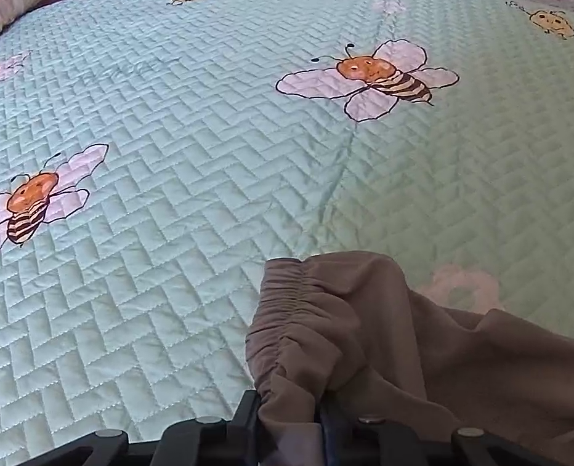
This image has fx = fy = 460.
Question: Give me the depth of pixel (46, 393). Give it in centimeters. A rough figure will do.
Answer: That's 22 centimeters.

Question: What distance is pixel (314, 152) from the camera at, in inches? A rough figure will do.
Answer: It's 14 inches away.

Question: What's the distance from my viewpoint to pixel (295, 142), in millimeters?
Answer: 355 millimeters from the camera.

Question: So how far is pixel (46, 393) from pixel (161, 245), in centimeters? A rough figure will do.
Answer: 12 centimeters

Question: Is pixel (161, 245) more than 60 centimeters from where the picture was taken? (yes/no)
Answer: no

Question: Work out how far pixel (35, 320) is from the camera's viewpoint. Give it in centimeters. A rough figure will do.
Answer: It's about 26 centimeters away.

